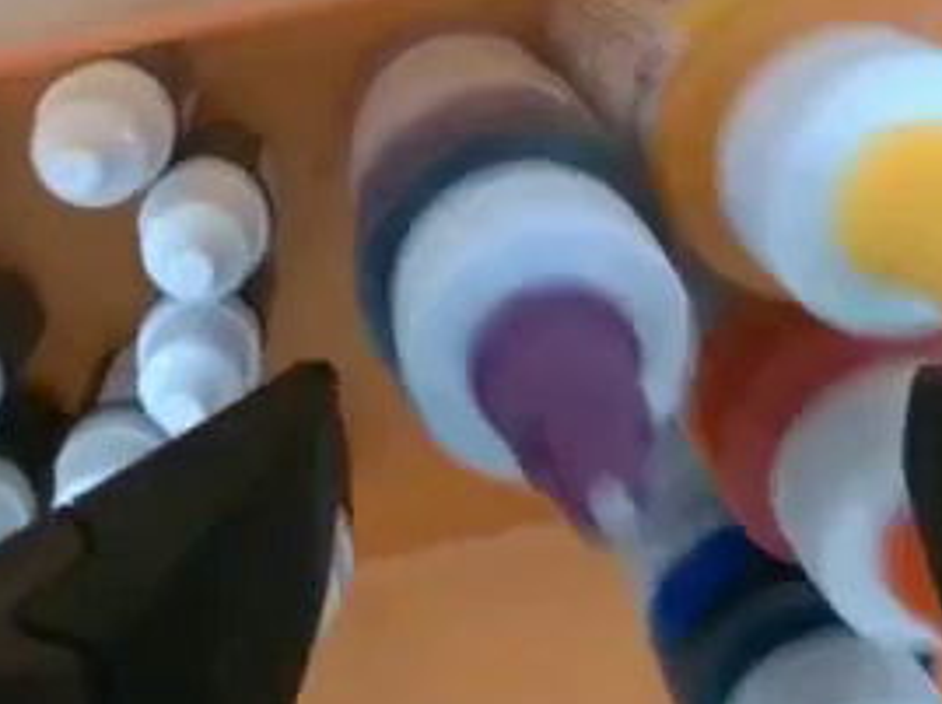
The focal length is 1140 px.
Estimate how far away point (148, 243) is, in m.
0.151
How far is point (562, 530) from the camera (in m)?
0.225
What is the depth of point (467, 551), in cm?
22.3
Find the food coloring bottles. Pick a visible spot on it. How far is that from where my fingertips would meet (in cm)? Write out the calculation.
Where the fingertips would meet: pixel (630, 455), depth ~ 10.9 cm
Food coloring bottles: pixel (159, 229), depth ~ 15.0 cm
Forward = object depth - fingertip depth = 15.0 - 10.9 = 4.1 cm
Right of the fingertips ~ -5.8 cm
Down from the fingertips ~ -2.3 cm
Total distance = sqrt(forward**2 + right**2 + down**2) = sqrt(4.1**2 + (-5.8)**2 + (-2.3)**2) = 7.5 cm
